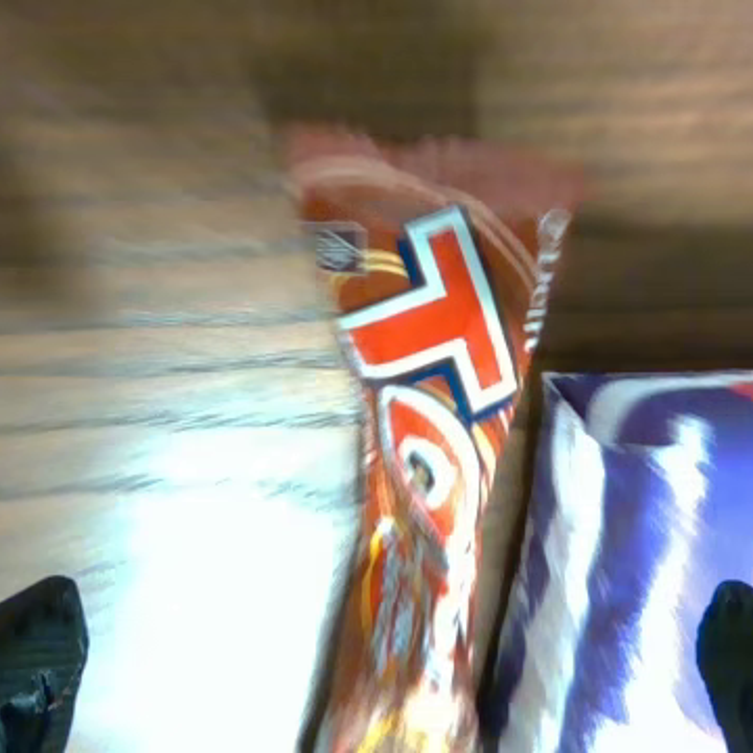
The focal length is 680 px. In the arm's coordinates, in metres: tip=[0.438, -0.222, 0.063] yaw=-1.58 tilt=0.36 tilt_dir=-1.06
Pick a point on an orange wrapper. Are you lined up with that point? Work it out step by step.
Orange wrapper: pixel (463, 254)
Spot straight below the gripper: (294, 448)
Gap right in the picture: about 0.027 m
Gap up in the picture: about 0.046 m
Picture right, in the arm's axes = (cos(yaw), sin(yaw)) = (cos(-1.58), sin(-1.58)) = (-0.009, -1.000)
Picture up, in the arm's axes = (-sin(yaw), cos(yaw)) = (1.000, -0.009)
Move = gap right * picture right + gap up * picture up = 0.027 * (-0.009, -1.000) + 0.046 * (1.000, -0.009) = (0.046, -0.027) m
Goal = tip + move = (0.438, -0.222) + (0.046, -0.027) = (0.484, -0.249) m
Length of the move = sqrt(0.046^2 + (-0.027)^2) = 0.053 m
Lined up (within 0.02 m)? 0.053 >= 0.02, so no
